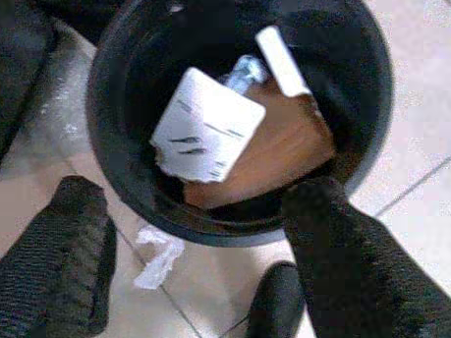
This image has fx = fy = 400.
Query: To be placed on the white printed card at (207, 126), does the small white strip at (281, 60) have to go down or up in the frame?
Result: down
Query: is the small white strip at (281, 60) more than 2.2 inches across
Write 1 for yes and 0 for no.
Result: 0
Query: For the white printed card at (207, 126) to end up at the small white strip at (281, 60), does it shift right or left?
Result: right
